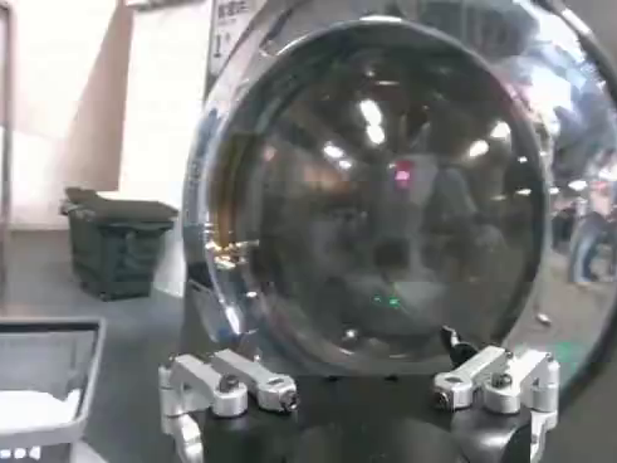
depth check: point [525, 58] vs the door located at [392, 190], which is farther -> the door located at [392, 190]
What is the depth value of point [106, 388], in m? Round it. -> 1.18 meters
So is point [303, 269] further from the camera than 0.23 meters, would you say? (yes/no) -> yes
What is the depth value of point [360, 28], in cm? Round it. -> 44 centimeters
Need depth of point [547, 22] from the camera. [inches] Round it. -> 13 inches
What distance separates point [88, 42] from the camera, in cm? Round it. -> 160 centimeters
